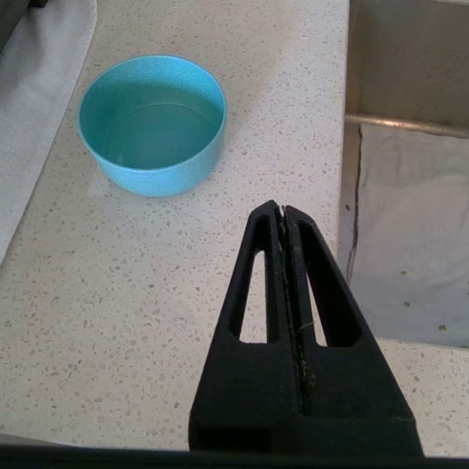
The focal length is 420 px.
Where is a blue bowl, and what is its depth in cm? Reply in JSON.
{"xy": [151, 113], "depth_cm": 35.1}
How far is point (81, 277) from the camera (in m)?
0.314
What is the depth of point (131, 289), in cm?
31.1
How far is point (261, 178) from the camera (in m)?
0.346
